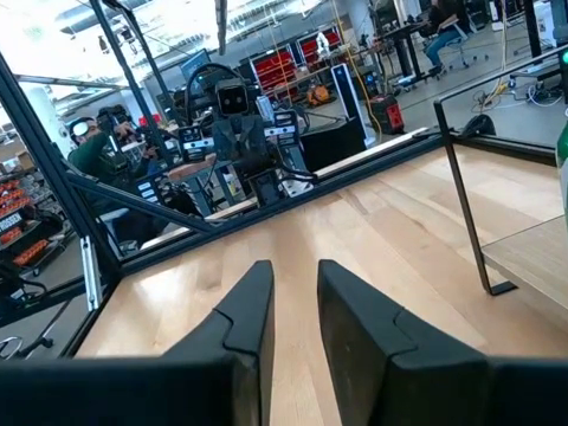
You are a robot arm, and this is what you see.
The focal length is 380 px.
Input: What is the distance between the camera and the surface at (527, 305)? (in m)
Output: 0.324 m.
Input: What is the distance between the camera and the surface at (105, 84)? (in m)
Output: 4.208 m.
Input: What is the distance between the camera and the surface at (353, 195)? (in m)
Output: 0.710 m.
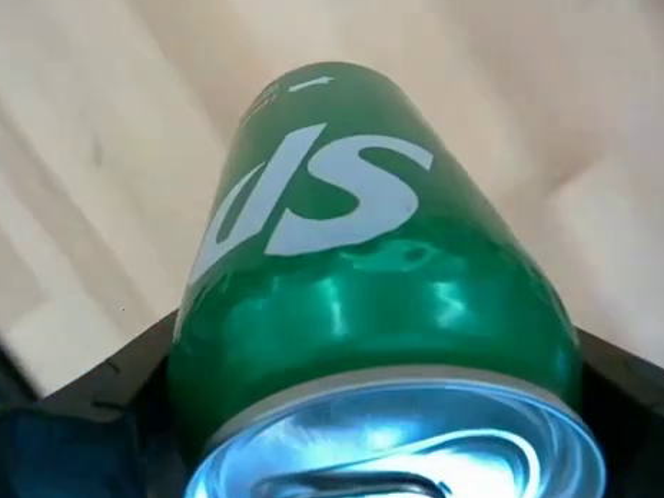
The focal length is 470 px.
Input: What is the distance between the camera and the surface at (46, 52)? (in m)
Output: 0.246 m.
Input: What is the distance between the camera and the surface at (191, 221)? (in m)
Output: 0.263 m.
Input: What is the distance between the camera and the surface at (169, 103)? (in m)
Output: 0.252 m.
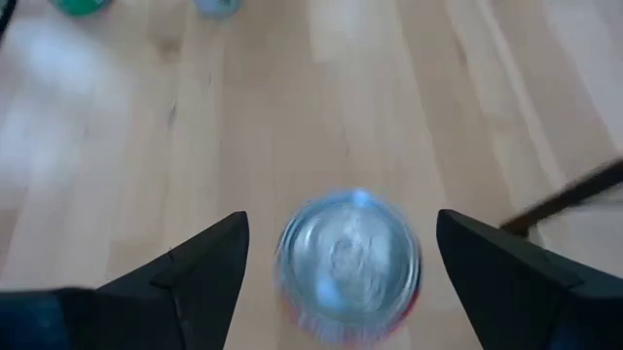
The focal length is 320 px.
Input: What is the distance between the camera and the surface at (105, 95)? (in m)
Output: 0.331 m.
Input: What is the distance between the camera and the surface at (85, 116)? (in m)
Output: 0.323 m.
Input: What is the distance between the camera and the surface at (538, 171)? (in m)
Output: 0.254 m.
